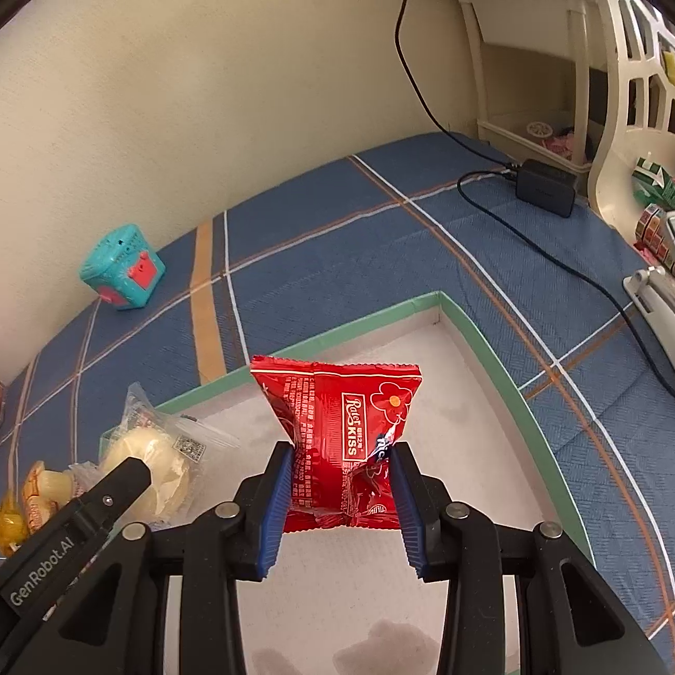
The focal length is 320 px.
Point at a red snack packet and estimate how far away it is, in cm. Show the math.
Location: (340, 421)
Endpoints: (327, 529), (337, 364)
Size in pixels = √((337 − 327)² + (529 − 364)²) = 165 px
True size ≈ 6.5 cm
Distance = focal length × true size ÷ size in pixels = 320 × 6.5 ÷ 165 = 12.6 cm
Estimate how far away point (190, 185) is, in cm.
36.8
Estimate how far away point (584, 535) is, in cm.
10.6
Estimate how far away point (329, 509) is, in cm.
11.1
